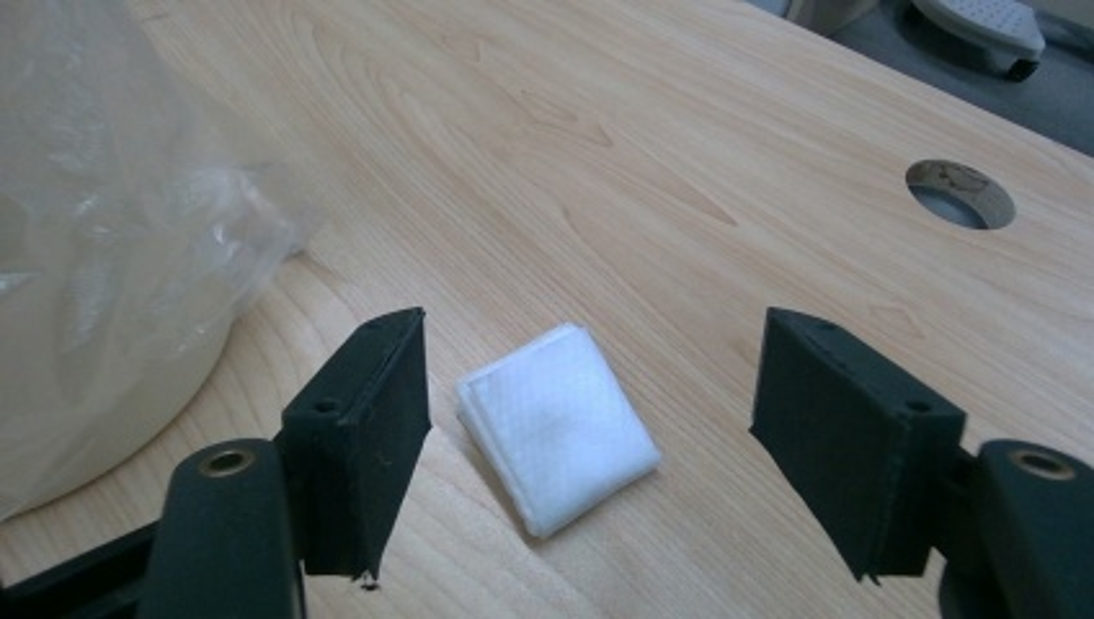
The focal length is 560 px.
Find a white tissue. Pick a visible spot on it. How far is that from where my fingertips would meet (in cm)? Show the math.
Where the fingertips would meet: pixel (590, 341), depth ≈ 11.2 cm
White tissue: pixel (548, 419), depth ≈ 16.4 cm
Forward = object depth - fingertip depth = 16.4 - 11.2 = 5.2 cm
Right of the fingertips ≈ -0.8 cm
Down from the fingertips ≈ 2.6 cm
Total distance = √(forward² + right² + down²) = √(5.2² + (-0.8)² + 2.6²) = 5.9 cm
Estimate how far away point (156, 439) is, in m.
0.17
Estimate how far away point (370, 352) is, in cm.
8.3
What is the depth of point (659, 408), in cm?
19.2
